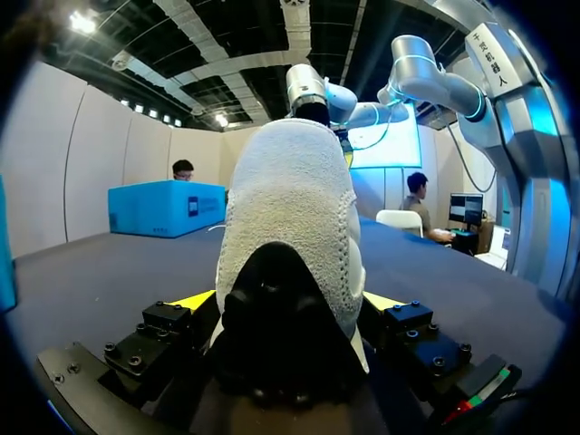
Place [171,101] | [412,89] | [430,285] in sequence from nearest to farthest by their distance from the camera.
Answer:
[430,285], [412,89], [171,101]

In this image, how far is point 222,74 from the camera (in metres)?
3.55

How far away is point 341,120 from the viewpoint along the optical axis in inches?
19.66

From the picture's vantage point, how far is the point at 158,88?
3.31m

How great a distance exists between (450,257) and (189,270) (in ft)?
1.40

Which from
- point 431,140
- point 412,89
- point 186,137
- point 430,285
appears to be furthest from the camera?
point 186,137

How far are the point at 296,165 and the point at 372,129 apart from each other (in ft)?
6.57

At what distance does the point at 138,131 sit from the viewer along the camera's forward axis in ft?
4.95

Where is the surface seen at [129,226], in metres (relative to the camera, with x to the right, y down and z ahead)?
(-0.453, 0.012, 0.407)

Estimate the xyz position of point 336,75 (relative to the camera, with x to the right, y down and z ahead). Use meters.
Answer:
(1.235, -3.739, 3.732)

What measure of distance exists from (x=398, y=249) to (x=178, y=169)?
179.9 centimetres

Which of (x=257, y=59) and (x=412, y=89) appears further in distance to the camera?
(x=257, y=59)

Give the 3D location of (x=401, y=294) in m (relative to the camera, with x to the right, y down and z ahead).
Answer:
(0.117, 0.075, 0.164)

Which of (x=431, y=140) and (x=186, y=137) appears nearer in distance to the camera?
(x=431, y=140)

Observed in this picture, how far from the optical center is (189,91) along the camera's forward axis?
390.7 centimetres

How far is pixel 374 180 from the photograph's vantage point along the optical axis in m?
2.05

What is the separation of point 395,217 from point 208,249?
5.104ft

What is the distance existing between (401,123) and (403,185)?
0.66m

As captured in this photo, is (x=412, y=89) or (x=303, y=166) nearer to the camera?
(x=303, y=166)

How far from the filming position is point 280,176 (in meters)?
0.06

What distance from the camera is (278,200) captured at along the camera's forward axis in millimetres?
62

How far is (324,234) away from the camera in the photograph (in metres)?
0.06

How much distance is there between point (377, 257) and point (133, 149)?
2405mm
